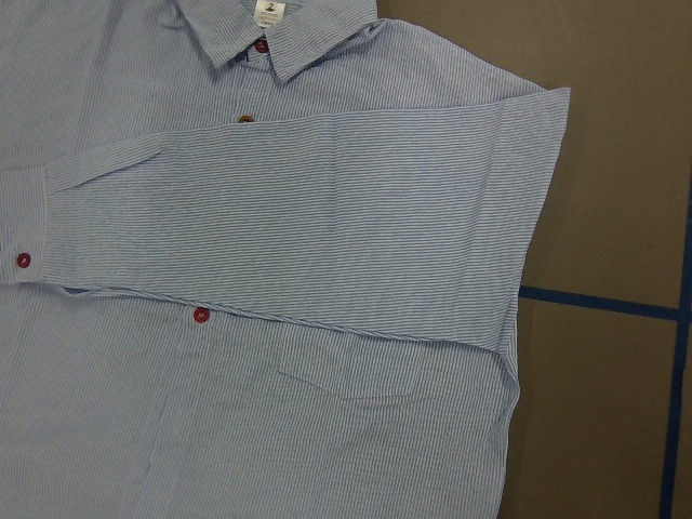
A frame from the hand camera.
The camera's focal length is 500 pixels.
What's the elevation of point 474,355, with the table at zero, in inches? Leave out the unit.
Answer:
0.0
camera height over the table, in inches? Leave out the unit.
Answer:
16.4
